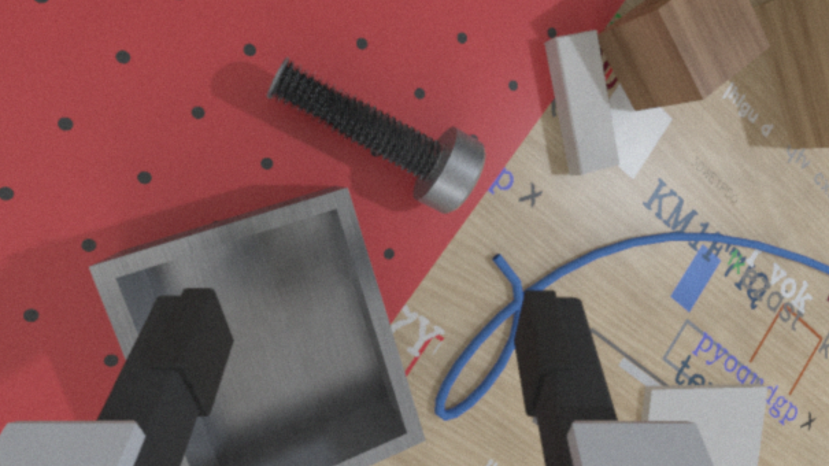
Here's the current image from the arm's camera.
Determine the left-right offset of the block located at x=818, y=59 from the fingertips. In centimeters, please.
23.3 cm to the right

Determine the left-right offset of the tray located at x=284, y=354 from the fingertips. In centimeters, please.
5.2 cm to the left

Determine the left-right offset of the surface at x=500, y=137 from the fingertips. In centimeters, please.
5.3 cm to the right

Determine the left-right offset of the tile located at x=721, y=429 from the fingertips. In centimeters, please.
19.5 cm to the right

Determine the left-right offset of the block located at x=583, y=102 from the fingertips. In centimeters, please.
9.5 cm to the right

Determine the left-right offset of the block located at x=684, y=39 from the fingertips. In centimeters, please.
13.3 cm to the right

